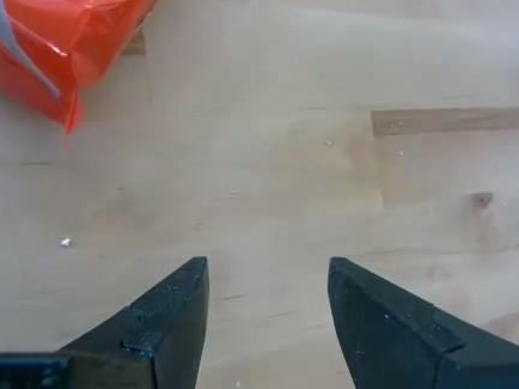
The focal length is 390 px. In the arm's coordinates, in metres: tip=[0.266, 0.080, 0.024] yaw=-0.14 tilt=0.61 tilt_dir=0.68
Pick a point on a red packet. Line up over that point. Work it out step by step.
Red packet: at (28, 30)
Where the gripper would land: (223, 266)
Error right in the picture ≈ -0.063 m
Error up in the picture ≈ 0.059 m
Picture right, in the arm's axes = (cos(yaw), sin(yaw)) = (cos(-0.14), sin(-0.14)) = (0.990, -0.140)
Picture up, in the arm's axes = (-sin(yaw), cos(yaw)) = (0.140, 0.990)
Move = error right × picture right + error up × picture up = -0.063 × (0.990, -0.140) + 0.059 × (0.140, 0.990) = (-0.054, 0.067) m
New position = tip + move = (0.266, 0.080) + (-0.054, 0.067) = (0.212, 0.147) m
Distance to move = √((-0.054)² + 0.067²) = 0.086 m
Lined up to begin with (within 0.02 m)? 0.086 ≥ 0.02, so no
